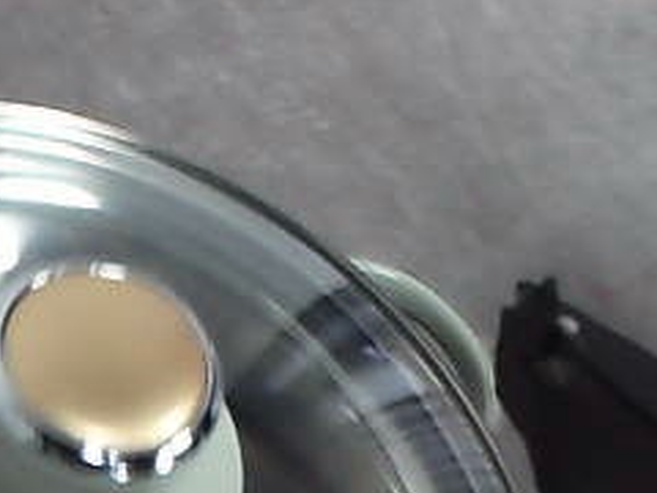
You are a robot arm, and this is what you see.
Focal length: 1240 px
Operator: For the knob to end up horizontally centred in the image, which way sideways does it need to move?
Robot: right
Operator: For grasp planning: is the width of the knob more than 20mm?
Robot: yes
